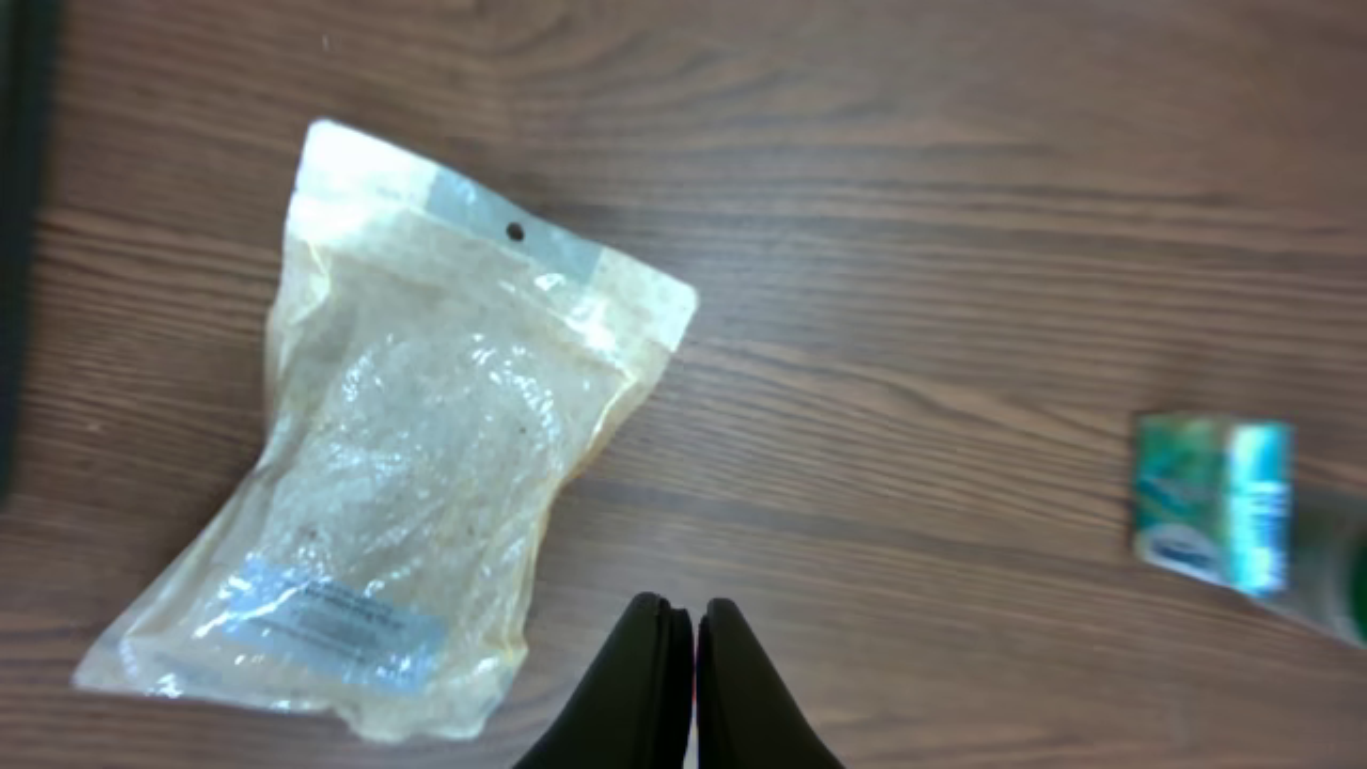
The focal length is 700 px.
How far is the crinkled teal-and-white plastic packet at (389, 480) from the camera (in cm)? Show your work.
Real size: about 21.1 cm
Edge pixels: (291, 710), (509, 204)
Size in pixels = sqrt((509 - 291)^2 + (710 - 204)^2) = 551 px
Distance = focal length * real size / size in pixels = 700 * 21.1 / 551 = 26.8 cm
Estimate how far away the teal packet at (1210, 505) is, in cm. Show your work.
Real size: about 7.5 cm
Edge pixels: (1207, 579), (1215, 415)
Size in pixels = sqrt((1215 - 1207)^2 + (579 - 415)^2) = 164 px
Distance = focal length * real size / size in pixels = 700 * 7.5 / 164 = 32.0 cm
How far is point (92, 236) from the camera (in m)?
0.267
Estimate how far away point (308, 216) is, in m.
0.253
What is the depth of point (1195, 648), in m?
0.362
